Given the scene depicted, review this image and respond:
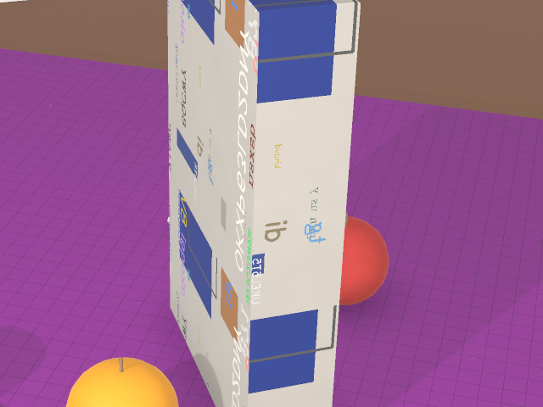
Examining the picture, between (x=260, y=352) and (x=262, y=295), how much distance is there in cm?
4.2

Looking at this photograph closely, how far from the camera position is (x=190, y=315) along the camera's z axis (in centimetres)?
90.7

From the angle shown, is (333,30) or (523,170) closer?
(333,30)

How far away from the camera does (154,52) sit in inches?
132.00

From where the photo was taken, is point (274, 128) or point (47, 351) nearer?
point (274, 128)

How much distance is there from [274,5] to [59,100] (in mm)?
657

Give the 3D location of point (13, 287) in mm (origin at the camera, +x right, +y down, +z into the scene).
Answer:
(-201, 65, 990)

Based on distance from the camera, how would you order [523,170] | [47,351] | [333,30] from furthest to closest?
[523,170] > [47,351] > [333,30]

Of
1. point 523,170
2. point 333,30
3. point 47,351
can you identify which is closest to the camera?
point 333,30

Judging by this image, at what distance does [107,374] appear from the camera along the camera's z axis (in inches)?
31.19

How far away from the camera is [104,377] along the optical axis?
790 mm

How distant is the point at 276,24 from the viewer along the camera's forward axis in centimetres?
66.3

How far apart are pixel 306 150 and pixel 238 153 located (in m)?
0.044

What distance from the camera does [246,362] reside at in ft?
2.544

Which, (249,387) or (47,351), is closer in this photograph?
(249,387)

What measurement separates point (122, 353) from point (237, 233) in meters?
0.207

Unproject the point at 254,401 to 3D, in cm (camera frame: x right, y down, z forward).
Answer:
(-1.1, 12.3, 78.6)

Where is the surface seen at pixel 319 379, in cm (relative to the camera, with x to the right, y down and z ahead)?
(3.0, 11.0, 79.4)

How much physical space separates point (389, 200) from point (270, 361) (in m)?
0.383

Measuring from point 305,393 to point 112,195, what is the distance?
38.4 centimetres

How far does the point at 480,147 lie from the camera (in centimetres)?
122.3

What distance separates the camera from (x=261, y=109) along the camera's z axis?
2.250ft

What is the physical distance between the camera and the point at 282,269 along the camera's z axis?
743 millimetres
